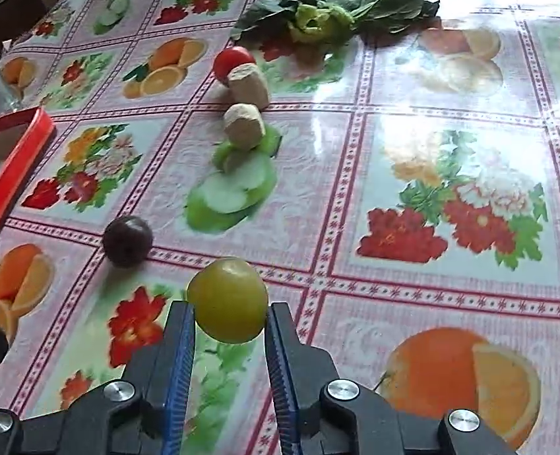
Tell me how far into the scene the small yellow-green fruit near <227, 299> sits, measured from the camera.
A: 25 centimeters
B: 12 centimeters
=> B
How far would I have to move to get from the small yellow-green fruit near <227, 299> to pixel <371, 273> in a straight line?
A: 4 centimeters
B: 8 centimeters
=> B
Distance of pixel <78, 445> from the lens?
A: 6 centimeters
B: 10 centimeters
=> A
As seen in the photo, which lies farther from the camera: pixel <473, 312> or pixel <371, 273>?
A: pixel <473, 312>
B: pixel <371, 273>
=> B
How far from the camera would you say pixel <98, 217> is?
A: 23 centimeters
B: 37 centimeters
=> A
